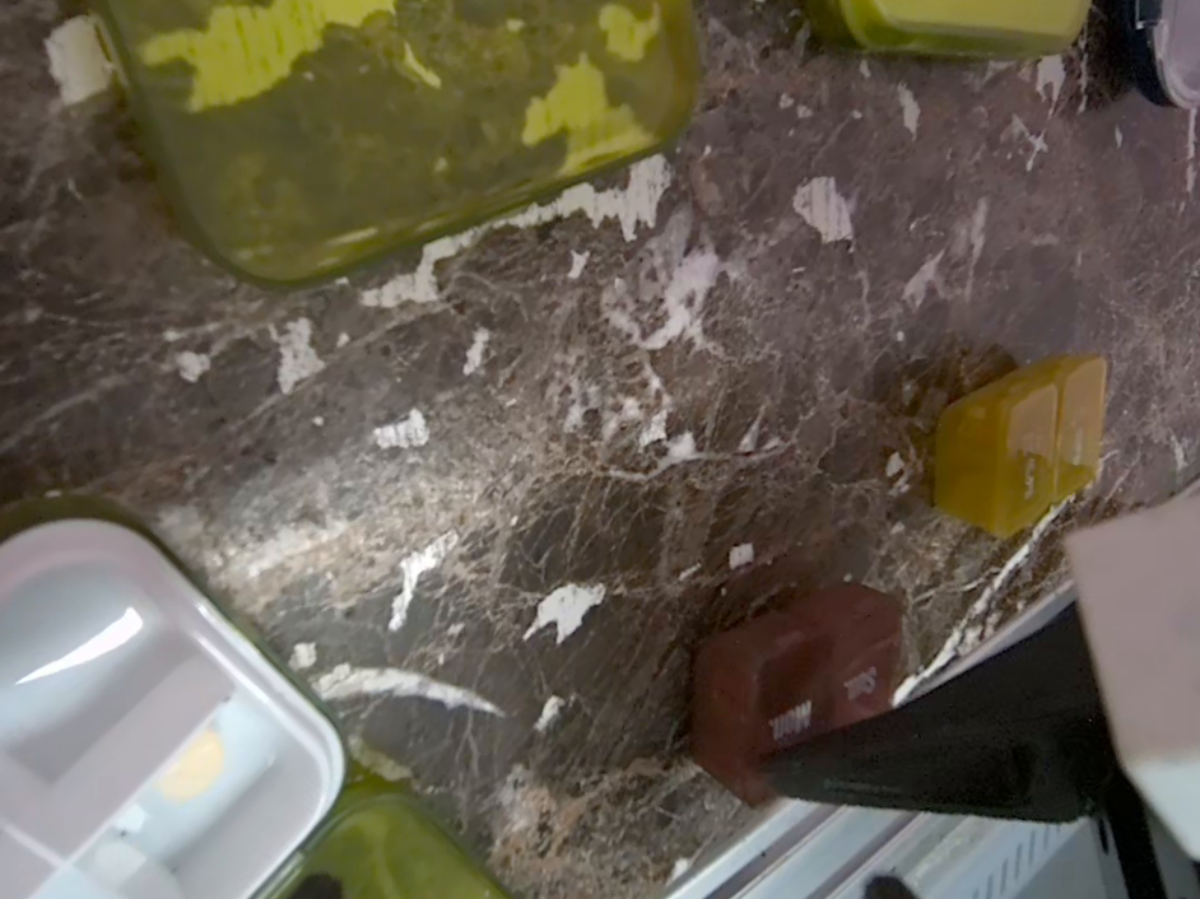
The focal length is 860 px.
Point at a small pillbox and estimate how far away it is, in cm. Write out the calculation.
Pixel: (1019, 442)
Edge pixels: (935, 508), (1106, 381)
Apparent span = √((1106 - 935)² + (508 - 381)²) = 213 px
Actual span ≈ 6.6 cm
Distance from the camera = focal length × actual span / apparent span = 860 × 6.6 / 213 = 26.6 cm
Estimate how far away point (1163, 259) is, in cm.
33.8
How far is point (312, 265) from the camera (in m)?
0.136
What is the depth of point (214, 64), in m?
0.124
